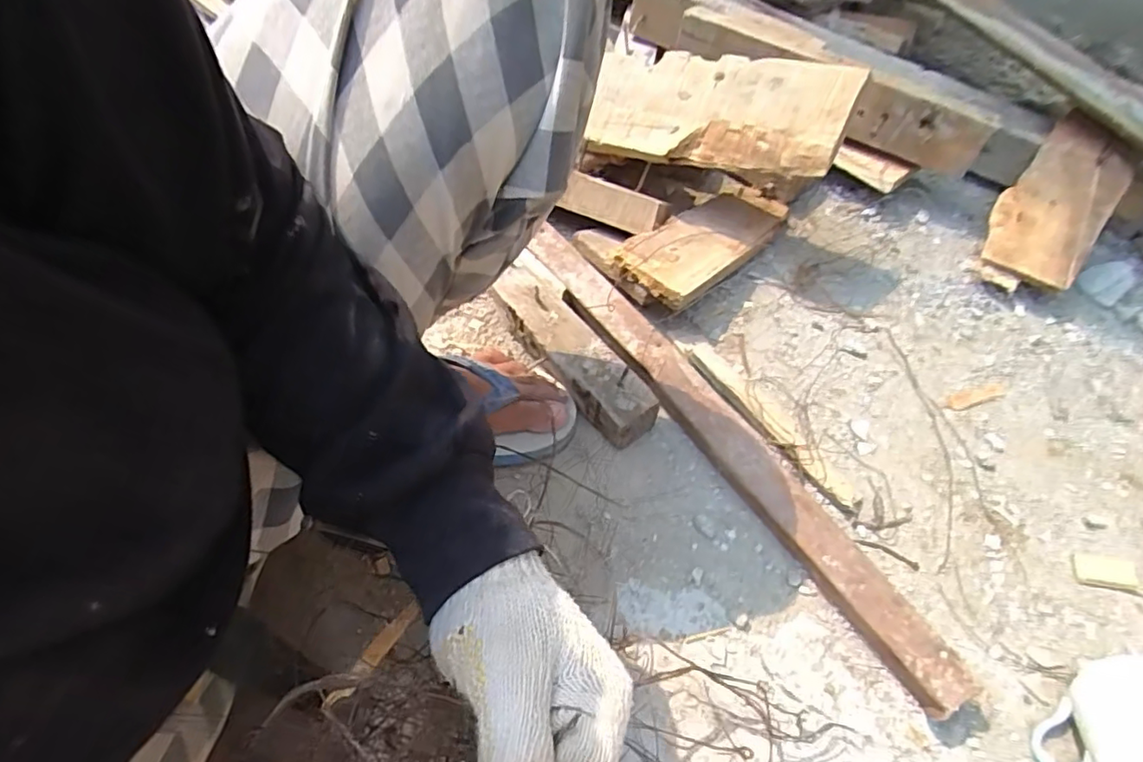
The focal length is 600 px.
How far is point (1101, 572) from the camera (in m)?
0.46
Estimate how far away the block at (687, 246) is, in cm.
60.0
